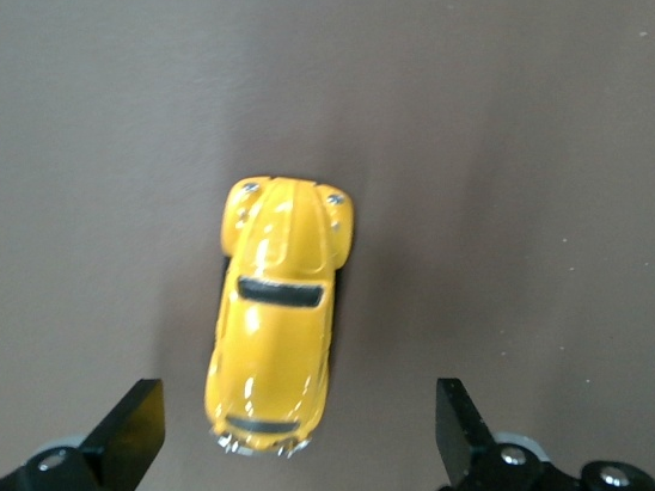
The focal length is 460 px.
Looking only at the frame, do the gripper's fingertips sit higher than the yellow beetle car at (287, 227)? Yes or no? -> No
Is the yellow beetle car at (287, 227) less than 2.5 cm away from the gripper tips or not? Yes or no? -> No
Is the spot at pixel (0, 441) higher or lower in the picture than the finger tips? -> Lower
